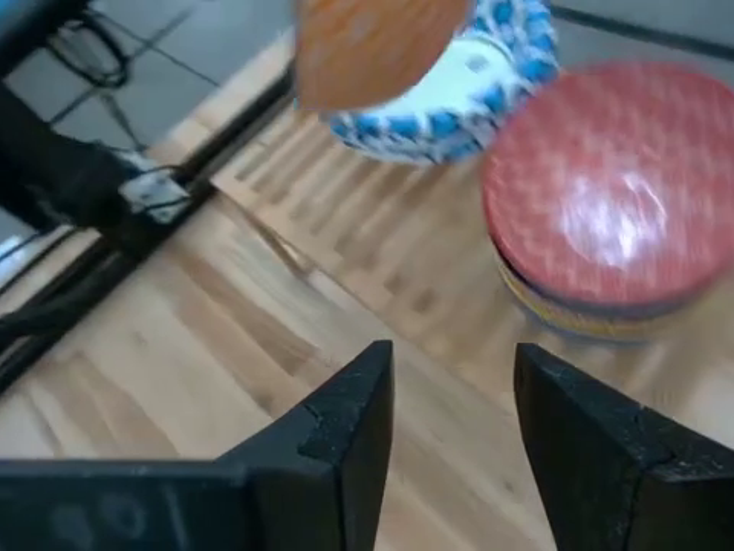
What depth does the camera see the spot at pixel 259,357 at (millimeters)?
568 millimeters

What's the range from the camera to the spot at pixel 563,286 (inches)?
8.0 inches

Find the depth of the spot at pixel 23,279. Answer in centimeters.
74.4 centimeters

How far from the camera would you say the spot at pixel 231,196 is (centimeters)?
45.0 centimeters

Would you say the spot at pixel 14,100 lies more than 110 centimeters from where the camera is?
No

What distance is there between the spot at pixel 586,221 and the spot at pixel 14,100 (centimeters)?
54.7 centimeters

